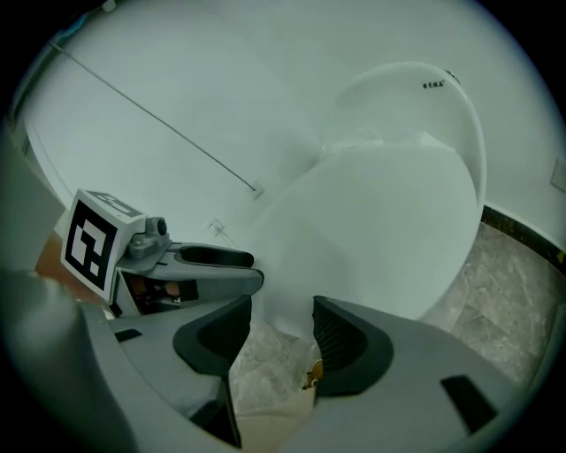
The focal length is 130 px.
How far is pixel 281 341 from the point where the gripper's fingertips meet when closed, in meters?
0.611

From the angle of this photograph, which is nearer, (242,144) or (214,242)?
(242,144)

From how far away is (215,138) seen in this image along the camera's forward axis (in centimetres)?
62.6

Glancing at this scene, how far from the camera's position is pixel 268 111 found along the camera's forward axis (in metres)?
0.675

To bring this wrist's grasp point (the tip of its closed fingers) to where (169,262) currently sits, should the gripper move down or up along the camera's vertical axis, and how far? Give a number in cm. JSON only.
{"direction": "up", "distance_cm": 2.2}

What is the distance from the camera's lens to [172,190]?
62.5cm

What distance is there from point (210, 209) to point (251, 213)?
267 millimetres

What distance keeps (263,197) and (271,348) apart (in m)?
0.855

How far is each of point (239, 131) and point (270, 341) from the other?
113.7cm

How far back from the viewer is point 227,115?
1.970 feet

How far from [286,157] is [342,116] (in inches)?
22.46

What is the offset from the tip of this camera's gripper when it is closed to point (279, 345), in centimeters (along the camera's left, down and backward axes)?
(1.0, 49.2, -38.5)

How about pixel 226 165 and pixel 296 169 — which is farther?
pixel 296 169

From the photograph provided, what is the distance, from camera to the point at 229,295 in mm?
109

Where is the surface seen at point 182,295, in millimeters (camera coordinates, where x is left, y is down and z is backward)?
(81, 55, -86)

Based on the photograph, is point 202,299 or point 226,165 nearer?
point 202,299

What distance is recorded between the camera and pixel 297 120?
767 millimetres

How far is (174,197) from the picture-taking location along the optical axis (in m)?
0.645

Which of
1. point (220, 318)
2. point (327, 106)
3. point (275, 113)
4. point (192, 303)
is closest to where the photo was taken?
point (220, 318)

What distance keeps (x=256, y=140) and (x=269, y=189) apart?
323 mm

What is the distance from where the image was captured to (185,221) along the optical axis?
71.6 cm

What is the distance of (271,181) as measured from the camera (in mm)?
854

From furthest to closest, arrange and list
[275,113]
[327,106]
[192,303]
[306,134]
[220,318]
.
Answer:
1. [306,134]
2. [275,113]
3. [327,106]
4. [192,303]
5. [220,318]

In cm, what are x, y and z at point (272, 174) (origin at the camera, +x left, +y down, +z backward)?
(6.5, -34.1, -84.1)

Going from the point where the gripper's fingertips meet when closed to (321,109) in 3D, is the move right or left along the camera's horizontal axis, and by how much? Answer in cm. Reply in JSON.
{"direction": "right", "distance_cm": 23.6}

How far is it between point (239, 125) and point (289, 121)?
33.3cm

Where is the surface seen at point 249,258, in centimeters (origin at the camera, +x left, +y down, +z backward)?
(4.6, 4.5, -18.1)
